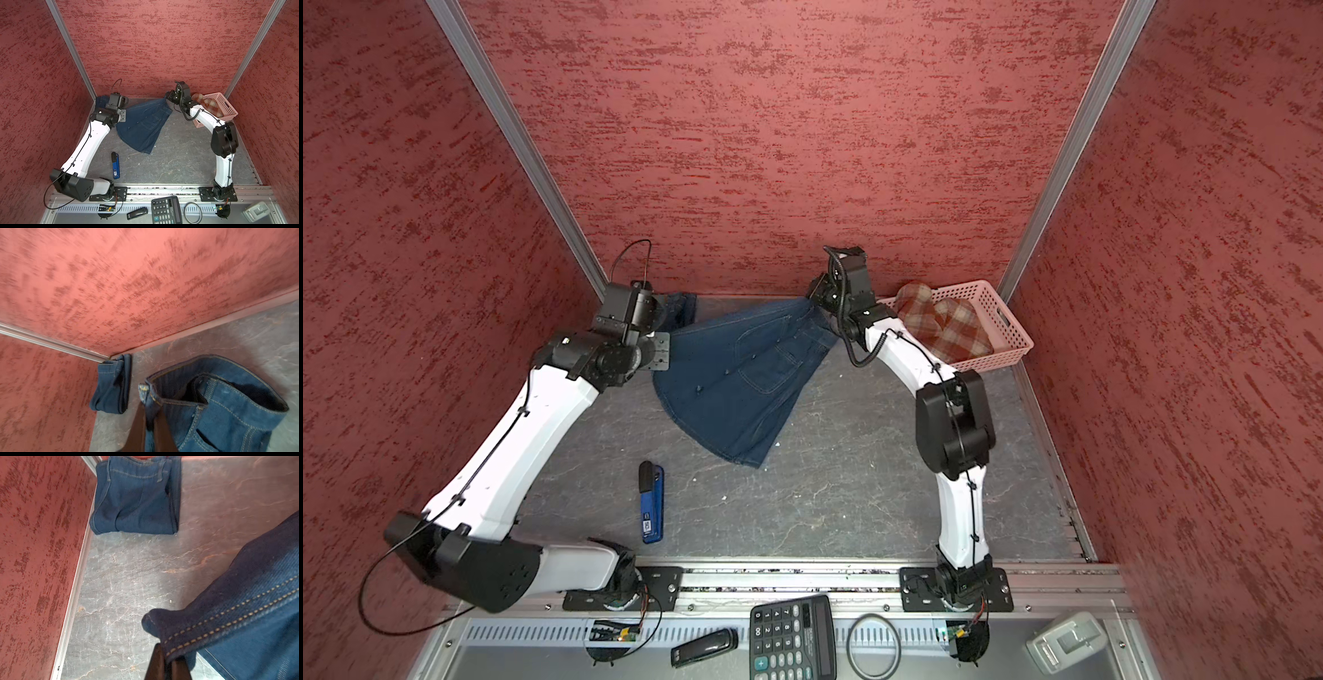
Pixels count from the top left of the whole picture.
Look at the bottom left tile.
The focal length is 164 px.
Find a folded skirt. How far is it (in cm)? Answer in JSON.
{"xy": [137, 497], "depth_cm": 41.7}
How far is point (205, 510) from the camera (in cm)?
41.3
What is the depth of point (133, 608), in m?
0.382
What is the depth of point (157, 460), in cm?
43.7
